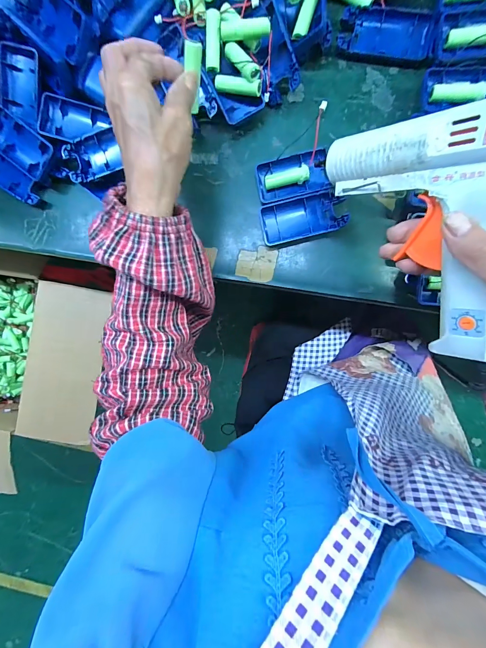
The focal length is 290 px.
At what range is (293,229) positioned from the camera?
1.086ft

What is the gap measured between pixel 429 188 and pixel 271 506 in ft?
0.794

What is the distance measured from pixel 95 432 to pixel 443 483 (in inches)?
10.80

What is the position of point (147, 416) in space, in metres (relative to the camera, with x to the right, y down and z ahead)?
(-0.081, 0.079, 0.251)

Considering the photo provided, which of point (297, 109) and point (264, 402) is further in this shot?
point (264, 402)

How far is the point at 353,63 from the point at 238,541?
46.5 centimetres

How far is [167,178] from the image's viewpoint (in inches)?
8.76

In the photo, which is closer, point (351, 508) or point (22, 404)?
point (351, 508)

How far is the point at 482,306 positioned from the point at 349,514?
0.519 feet

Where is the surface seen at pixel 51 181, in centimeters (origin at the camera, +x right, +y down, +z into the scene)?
(-22.6, -16.8, 34.6)

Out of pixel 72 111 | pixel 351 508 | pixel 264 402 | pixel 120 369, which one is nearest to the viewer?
pixel 351 508

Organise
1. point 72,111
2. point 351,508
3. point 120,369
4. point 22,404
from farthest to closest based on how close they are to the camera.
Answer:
point 22,404 > point 72,111 > point 120,369 > point 351,508

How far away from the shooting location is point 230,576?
0.545 feet

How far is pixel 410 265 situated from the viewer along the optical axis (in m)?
0.235

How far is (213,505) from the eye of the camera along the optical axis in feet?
0.738

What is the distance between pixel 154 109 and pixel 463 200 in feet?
0.727

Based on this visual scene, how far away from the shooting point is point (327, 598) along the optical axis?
5.94 inches

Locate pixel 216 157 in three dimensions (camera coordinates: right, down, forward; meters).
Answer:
(-0.030, -0.190, 0.336)

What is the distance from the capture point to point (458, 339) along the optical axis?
0.684ft

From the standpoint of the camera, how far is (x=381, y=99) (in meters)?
0.320

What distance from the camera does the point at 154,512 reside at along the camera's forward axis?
19.9 cm

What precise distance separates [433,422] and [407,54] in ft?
1.388

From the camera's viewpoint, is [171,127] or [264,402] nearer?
[171,127]
